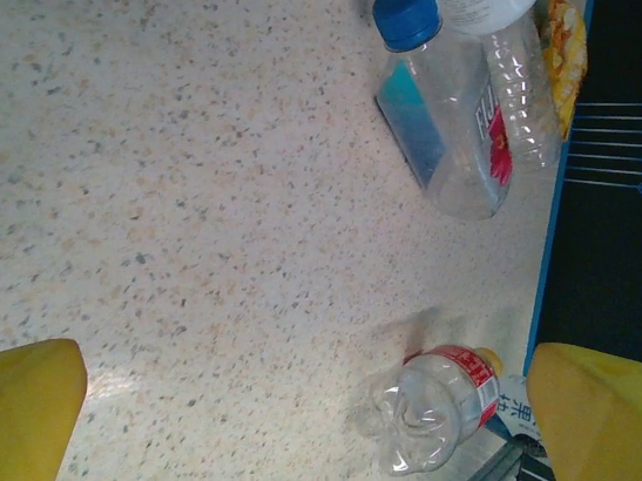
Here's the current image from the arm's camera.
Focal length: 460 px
How far to the side of the end effector does the blue-capped bottle at pixel (445, 117) lie? Report lengths in cm. A rough figure will do.
Answer:
7 right
how much further forward from the fingertips to the blue-capped bottle at pixel (445, 117)
Report lengths in cm. A rough figure will do.
Answer:
17
